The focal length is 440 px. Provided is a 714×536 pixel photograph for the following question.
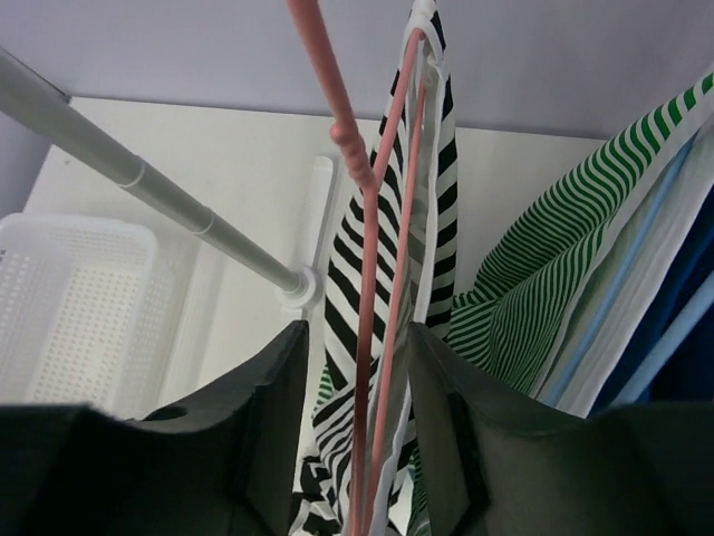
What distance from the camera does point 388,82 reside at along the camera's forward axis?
546mm

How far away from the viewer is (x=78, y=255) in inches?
25.18

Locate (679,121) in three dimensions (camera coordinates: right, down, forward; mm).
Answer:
(148, -71, 201)

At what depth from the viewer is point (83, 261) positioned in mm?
650

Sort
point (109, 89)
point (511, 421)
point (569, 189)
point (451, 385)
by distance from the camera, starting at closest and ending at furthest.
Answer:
point (511, 421)
point (451, 385)
point (569, 189)
point (109, 89)

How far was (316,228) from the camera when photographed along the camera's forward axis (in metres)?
0.58

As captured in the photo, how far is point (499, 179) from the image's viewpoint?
22.14 inches

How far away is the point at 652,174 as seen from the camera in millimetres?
215

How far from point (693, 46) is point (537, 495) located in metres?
0.51

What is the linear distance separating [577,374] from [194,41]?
0.58 m

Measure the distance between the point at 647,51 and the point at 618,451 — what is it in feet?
1.68

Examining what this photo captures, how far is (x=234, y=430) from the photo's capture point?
0.07 meters

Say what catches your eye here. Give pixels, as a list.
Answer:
- pink wire hanger (374, 223)
- green-and-white striped garment (536, 268)

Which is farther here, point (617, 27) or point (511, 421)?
point (617, 27)

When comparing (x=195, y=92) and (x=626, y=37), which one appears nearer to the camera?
(x=626, y=37)

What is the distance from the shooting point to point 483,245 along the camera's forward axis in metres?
0.54

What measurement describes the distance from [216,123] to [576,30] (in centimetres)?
51.1

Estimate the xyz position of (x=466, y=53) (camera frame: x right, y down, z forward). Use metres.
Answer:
(0.114, -0.237, 0.468)
